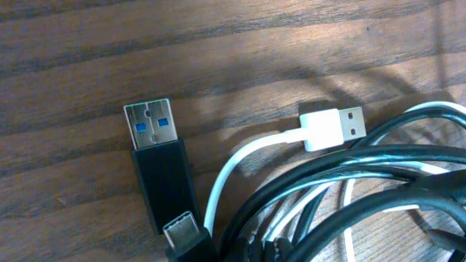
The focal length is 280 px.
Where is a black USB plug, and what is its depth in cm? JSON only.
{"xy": [159, 154], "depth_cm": 8.0}
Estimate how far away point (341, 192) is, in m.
0.109
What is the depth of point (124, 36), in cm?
7.7
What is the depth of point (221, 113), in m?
0.092
